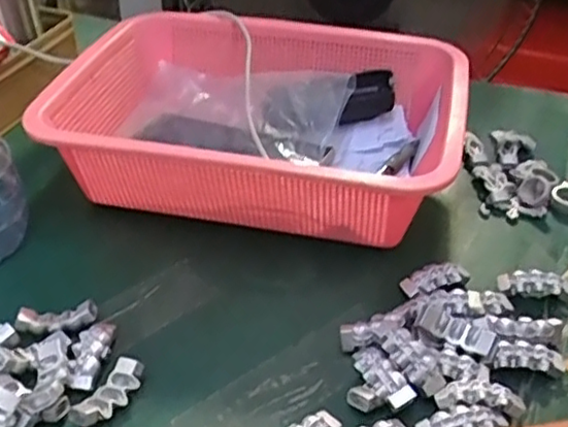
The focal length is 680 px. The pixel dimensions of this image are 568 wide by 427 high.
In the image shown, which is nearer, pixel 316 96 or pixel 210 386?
pixel 210 386

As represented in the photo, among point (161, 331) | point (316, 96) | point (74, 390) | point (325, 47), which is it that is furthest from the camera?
point (325, 47)

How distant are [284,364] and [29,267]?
0.20m

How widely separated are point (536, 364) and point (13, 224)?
0.36 metres

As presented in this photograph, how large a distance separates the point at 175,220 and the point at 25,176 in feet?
0.48

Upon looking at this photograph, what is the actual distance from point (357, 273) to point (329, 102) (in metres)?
0.14

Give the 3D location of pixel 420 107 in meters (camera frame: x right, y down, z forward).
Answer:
(0.115, -0.089, 0.581)

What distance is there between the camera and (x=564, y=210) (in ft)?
1.72

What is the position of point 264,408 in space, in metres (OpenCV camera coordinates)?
(-0.011, 0.111, 0.386)

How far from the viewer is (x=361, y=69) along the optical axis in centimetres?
59.0

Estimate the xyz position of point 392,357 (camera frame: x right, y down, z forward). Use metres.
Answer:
(0.062, 0.082, 0.388)

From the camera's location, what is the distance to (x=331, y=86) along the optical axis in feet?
1.76

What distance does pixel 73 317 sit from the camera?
0.42 meters

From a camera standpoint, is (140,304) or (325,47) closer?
(140,304)

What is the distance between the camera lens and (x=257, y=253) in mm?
496

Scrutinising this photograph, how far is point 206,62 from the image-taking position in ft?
2.05

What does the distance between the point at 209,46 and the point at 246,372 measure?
325 mm

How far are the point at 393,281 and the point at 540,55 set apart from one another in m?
0.95

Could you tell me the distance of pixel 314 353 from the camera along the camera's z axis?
1.365ft

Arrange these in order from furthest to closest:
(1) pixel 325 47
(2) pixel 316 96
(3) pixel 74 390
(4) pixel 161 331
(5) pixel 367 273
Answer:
(1) pixel 325 47
(2) pixel 316 96
(5) pixel 367 273
(4) pixel 161 331
(3) pixel 74 390

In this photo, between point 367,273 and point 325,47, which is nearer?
point 367,273

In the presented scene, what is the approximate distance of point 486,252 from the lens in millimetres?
491

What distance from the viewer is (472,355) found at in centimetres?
39.7
